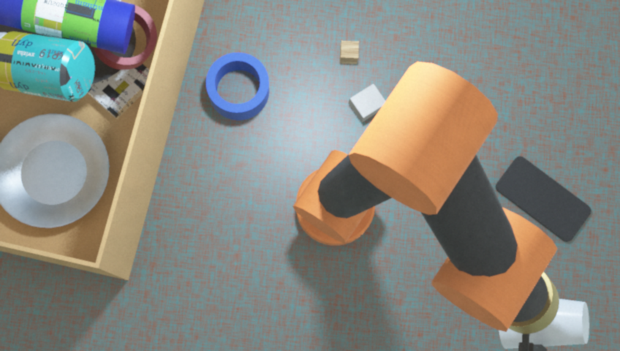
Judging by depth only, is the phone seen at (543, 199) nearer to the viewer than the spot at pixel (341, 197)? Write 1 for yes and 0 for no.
0
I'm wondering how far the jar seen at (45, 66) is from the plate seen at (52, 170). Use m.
Approx. 0.27 metres.
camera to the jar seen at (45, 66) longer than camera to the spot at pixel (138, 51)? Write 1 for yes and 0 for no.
0
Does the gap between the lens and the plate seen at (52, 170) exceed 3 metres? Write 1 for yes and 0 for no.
0
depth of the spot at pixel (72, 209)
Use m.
Approx. 1.34 metres.
